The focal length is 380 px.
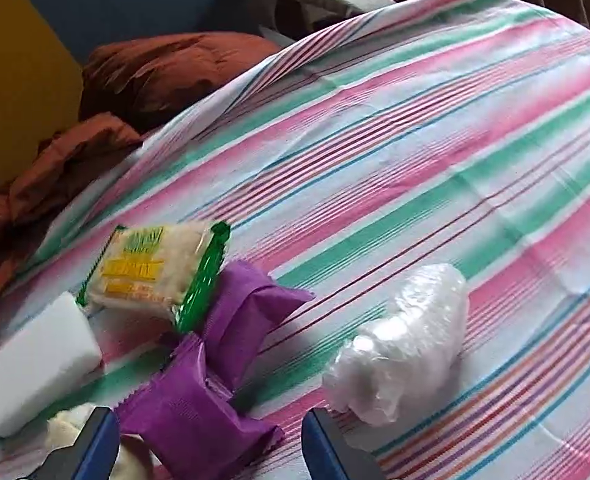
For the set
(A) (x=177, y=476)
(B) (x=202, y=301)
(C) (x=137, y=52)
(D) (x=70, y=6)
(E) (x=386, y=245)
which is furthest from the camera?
(D) (x=70, y=6)

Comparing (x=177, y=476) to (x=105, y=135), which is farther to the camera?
(x=105, y=135)

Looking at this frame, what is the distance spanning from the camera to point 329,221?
8.40 inches

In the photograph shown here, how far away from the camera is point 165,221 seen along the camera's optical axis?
243 mm

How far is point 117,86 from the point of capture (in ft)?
1.405

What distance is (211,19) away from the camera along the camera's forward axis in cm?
68.6

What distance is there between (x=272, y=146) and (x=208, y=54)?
26.4 centimetres

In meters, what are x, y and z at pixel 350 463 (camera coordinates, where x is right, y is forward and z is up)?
(0.016, 0.078, -0.052)

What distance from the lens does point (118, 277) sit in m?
0.189

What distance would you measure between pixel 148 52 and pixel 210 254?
404mm

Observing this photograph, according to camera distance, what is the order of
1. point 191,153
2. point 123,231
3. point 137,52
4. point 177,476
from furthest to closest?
point 137,52 > point 191,153 > point 123,231 > point 177,476

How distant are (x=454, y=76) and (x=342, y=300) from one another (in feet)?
0.723

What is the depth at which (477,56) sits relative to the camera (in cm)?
28.5

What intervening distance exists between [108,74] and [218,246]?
1.335 feet

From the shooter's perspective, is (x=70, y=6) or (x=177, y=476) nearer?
(x=177, y=476)

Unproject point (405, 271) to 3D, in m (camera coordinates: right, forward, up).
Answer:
(0.057, 0.186, -0.014)

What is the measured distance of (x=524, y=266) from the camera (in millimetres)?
173

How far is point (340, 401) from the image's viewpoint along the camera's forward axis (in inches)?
5.27

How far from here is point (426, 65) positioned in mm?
286

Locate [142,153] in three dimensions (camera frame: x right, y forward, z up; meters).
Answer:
(-0.117, 0.278, 0.073)

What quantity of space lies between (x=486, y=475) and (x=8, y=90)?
891 mm

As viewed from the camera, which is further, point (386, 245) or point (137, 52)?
point (137, 52)

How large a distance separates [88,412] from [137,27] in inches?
29.34
